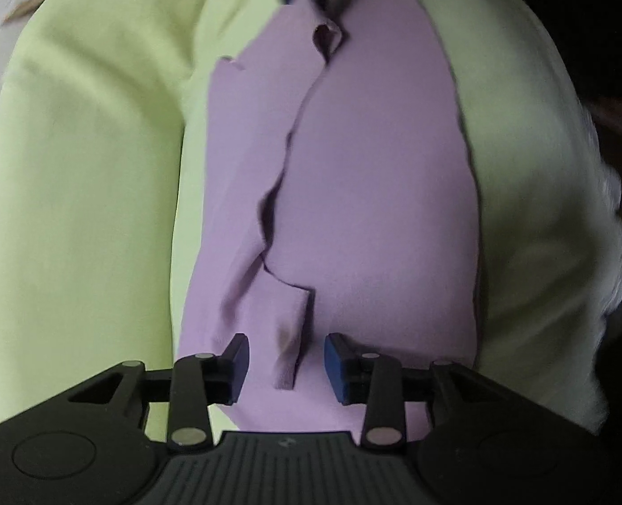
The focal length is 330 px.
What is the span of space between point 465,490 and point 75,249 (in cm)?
64.8

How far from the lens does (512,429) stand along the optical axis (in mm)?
54

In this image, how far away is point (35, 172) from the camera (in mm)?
454

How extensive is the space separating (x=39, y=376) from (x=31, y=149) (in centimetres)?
44.1

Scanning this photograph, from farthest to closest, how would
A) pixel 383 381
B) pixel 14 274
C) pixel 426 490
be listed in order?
pixel 14 274 > pixel 383 381 > pixel 426 490

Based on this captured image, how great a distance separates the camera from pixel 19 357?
0.414 meters

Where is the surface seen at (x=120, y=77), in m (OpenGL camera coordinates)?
(-0.407, 0.386, -0.559)

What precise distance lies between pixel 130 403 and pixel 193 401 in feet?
0.055

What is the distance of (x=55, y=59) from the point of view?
46.4cm

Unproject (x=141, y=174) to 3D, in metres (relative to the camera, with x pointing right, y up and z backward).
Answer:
(-0.331, 0.157, -0.578)

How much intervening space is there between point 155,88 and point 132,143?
0.149 meters

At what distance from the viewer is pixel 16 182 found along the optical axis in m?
0.433

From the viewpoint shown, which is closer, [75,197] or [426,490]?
[426,490]

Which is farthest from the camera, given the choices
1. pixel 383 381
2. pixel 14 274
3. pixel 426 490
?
pixel 14 274

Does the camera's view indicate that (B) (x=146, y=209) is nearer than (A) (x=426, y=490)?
No

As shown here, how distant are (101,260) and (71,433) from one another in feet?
1.922

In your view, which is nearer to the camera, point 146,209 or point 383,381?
point 383,381

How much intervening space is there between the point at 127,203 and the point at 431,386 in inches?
24.59

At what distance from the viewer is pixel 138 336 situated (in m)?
0.552

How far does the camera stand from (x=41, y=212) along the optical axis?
46.1cm

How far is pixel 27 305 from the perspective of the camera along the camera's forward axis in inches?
17.15

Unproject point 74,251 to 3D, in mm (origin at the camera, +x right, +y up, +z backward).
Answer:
(-432, 4, -495)

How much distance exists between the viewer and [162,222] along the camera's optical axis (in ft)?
1.956
